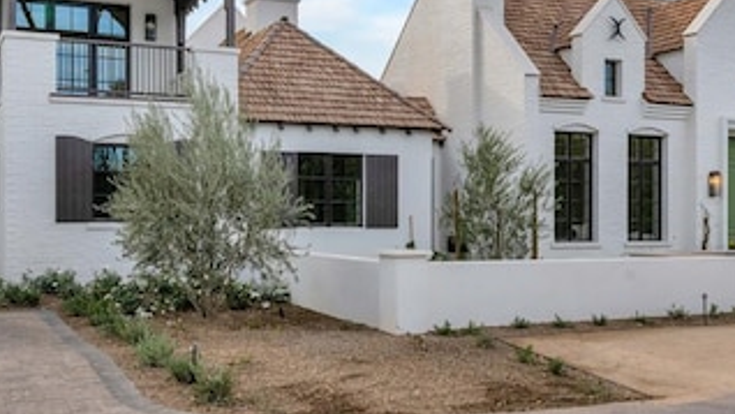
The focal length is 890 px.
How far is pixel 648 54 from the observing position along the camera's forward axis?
23294mm

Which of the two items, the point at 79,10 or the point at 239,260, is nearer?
the point at 239,260

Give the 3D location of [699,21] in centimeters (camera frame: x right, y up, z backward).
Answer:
(786, 444, -2184)

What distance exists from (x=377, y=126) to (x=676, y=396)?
10.5 m

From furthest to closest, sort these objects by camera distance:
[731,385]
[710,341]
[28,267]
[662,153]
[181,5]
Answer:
[662,153], [181,5], [28,267], [710,341], [731,385]

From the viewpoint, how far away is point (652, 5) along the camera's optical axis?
2476cm

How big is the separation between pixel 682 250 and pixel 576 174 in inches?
127

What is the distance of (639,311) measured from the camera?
14276 mm

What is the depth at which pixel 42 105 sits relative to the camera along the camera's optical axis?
1531 cm

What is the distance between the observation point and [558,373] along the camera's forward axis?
1011cm

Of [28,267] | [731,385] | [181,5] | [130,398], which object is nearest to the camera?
[130,398]

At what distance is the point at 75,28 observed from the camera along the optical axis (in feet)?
57.4

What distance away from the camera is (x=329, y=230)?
1849 centimetres

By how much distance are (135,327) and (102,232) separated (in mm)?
5300

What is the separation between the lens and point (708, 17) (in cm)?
2193

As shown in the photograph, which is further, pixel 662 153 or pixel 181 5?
pixel 662 153

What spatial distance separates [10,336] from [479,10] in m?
13.0

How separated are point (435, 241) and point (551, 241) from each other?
101 inches

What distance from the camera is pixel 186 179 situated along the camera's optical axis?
41.0 ft

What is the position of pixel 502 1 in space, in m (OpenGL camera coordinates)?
(3.13, 4.81, -20.89)

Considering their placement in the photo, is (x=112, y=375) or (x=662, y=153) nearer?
(x=112, y=375)

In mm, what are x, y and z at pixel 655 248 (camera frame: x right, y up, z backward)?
(6647, -933, -21574)

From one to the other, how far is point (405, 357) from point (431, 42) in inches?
505
